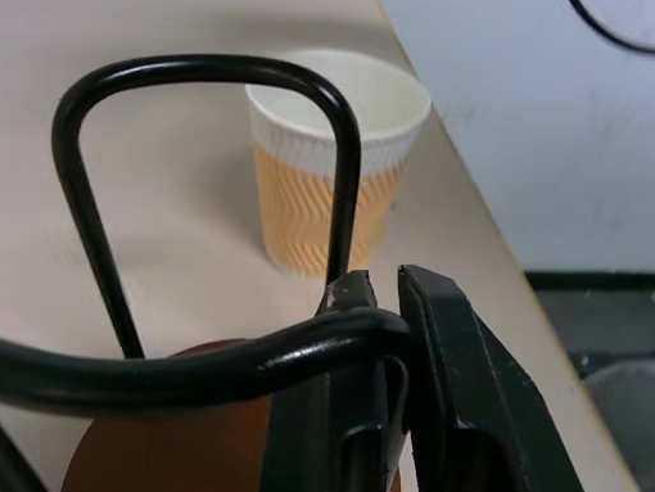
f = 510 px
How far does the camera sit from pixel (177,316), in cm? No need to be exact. 21
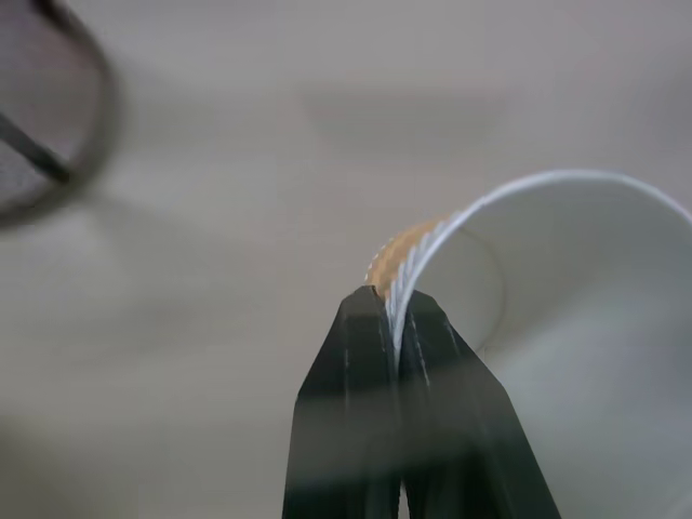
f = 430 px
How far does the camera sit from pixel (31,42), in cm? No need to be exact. 18
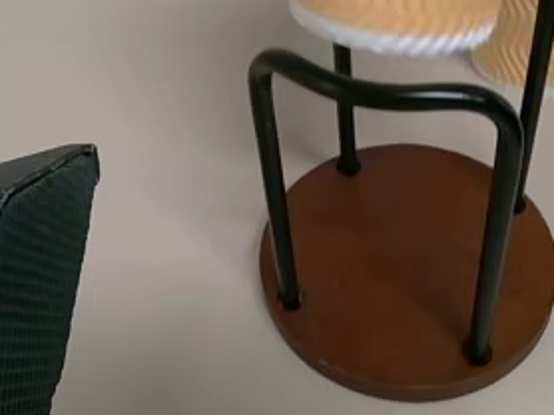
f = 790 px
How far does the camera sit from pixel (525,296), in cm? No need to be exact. 26
